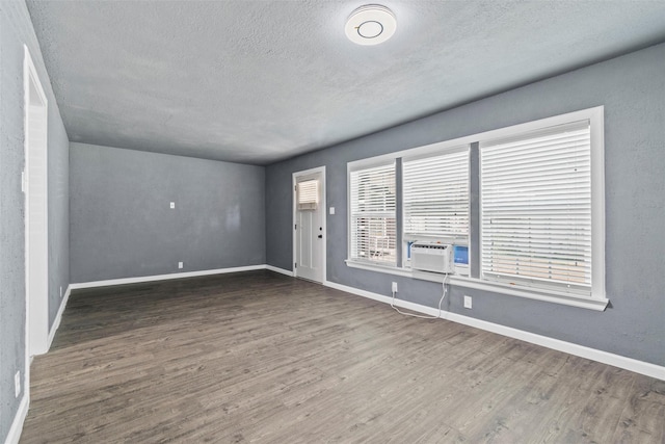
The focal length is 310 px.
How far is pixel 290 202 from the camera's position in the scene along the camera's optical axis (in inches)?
263

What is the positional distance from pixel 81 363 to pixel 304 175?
4375 millimetres

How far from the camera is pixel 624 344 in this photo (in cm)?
253

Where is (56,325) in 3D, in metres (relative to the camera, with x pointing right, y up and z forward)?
(-3.00, -1.13, 3.41)

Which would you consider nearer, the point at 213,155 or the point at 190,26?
the point at 190,26

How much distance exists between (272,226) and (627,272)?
240 inches

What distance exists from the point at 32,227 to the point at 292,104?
2654 mm

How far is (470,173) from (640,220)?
1.47 m

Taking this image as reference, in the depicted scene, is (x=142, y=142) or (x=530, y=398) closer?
(x=530, y=398)

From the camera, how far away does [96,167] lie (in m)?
5.50

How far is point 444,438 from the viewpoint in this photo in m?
1.74

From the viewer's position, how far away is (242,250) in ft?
23.7

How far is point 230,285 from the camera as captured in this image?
5.66 metres

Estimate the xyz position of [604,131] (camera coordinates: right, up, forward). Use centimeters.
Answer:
(226, 75, 262)

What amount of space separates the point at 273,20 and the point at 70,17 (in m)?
1.29

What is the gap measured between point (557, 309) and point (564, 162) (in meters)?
1.33

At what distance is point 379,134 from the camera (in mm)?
4570

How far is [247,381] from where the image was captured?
7.71 ft

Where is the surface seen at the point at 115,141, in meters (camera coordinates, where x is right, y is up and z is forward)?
(-3.60, 1.33, 5.23)

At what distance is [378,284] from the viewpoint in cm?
461

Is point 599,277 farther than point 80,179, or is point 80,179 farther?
point 80,179

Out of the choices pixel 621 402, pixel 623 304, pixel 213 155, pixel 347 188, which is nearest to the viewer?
pixel 621 402

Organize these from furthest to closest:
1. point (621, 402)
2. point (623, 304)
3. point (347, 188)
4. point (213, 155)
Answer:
point (213, 155), point (347, 188), point (623, 304), point (621, 402)
